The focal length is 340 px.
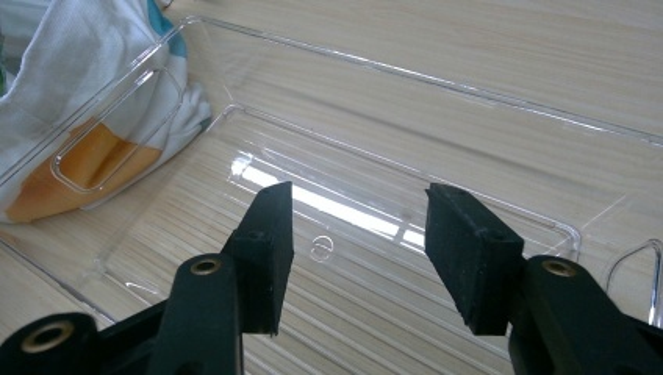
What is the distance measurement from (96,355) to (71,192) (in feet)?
0.653

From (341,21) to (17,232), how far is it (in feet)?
1.004

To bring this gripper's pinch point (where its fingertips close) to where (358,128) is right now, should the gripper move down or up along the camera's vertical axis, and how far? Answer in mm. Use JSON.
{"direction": "up", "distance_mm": 49}

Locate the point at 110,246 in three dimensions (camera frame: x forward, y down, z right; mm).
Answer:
(221, 39, -144)

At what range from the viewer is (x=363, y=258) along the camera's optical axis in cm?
19.7

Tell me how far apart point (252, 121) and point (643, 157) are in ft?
0.864

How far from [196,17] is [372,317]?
334mm

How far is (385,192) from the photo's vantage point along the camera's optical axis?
0.715ft

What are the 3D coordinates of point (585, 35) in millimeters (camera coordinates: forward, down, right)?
(272, -123, 205)

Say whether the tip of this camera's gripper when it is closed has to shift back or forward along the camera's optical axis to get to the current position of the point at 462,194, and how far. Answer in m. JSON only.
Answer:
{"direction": "back", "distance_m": 0.020}

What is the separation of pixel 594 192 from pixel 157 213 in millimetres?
278

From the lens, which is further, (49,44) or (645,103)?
(645,103)

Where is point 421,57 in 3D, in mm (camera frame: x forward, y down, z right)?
(279, -107, 75)

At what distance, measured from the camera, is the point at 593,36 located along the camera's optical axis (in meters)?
0.270

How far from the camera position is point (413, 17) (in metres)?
0.308

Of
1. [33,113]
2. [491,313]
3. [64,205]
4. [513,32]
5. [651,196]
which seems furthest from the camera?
[513,32]

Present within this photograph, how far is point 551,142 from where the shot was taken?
22.4cm

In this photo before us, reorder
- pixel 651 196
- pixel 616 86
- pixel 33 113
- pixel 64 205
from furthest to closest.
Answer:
1. pixel 616 86
2. pixel 64 205
3. pixel 651 196
4. pixel 33 113

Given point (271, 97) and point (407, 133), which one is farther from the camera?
point (271, 97)

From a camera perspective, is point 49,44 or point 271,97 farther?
point 271,97

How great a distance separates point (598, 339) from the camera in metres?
0.050

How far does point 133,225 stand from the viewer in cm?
22.7

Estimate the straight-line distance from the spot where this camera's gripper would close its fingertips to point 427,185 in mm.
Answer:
118

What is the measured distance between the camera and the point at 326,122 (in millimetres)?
254

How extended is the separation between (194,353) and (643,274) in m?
0.224

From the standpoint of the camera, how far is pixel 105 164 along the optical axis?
0.709 feet

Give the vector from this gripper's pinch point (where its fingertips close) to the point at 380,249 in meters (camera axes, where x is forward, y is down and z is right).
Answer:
(0.086, 0.030, 0.020)
